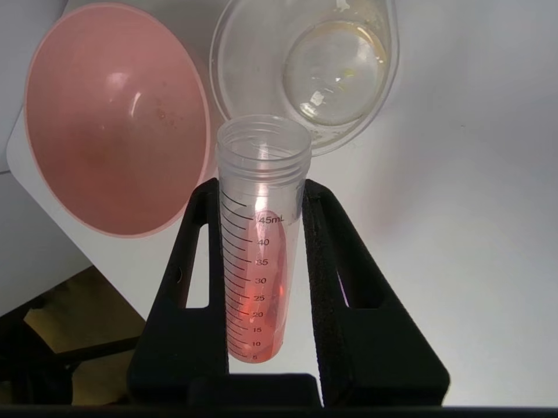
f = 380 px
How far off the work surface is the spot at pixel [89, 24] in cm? 6.9 cm
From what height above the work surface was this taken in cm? 27.3 cm
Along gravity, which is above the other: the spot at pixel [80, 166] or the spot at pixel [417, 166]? The spot at pixel [80, 166]
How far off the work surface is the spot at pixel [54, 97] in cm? 6.2 cm
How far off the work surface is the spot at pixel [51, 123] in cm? 6.4 cm
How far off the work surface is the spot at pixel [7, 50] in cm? 4.2 cm
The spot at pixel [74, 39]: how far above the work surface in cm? 6.6 cm
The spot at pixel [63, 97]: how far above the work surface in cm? 5.6 cm
